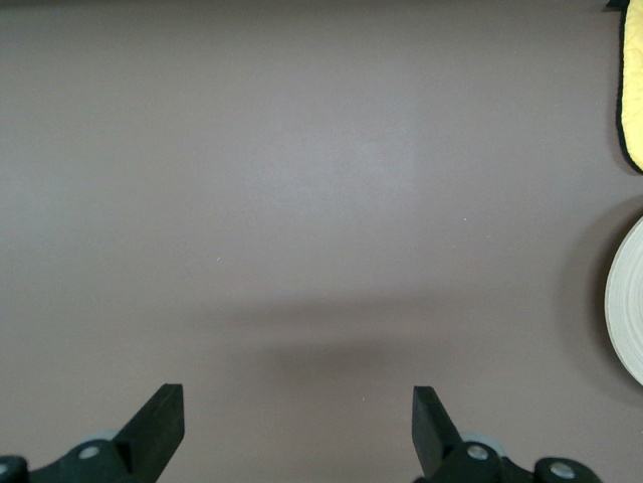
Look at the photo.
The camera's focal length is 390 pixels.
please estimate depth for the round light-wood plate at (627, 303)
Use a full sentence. The camera is separated from the round light-wood plate at (627, 303) by 499 mm.
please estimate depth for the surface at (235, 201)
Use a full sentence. The camera is separated from the surface at (235, 201) by 527 mm.
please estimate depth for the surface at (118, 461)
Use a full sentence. The camera is separated from the surface at (118, 461) by 100 mm.
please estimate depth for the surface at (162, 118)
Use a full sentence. The camera is separated from the surface at (162, 118) by 525 mm.
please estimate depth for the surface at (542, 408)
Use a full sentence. The camera is separated from the surface at (542, 408) by 527 mm.
